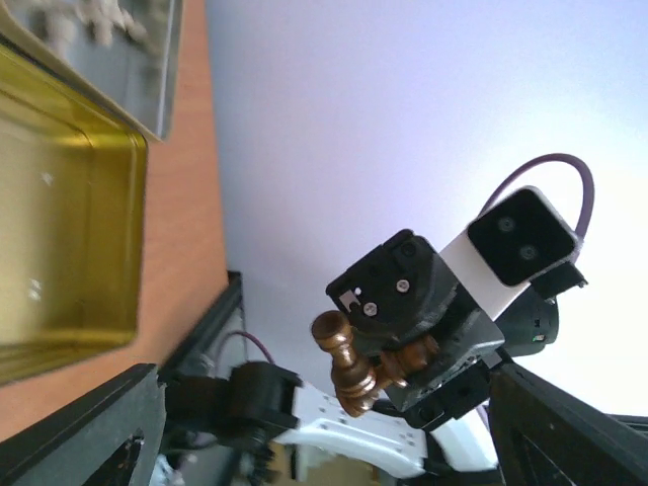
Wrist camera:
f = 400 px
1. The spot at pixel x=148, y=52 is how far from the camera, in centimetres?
38.5 centimetres
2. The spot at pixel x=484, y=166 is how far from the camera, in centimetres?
66.3 centimetres
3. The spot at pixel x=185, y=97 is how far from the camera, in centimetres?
51.6 centimetres
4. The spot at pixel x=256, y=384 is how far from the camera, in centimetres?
43.4 centimetres
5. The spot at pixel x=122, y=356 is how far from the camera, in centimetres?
38.4 centimetres
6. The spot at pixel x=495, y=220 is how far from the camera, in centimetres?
21.5 centimetres
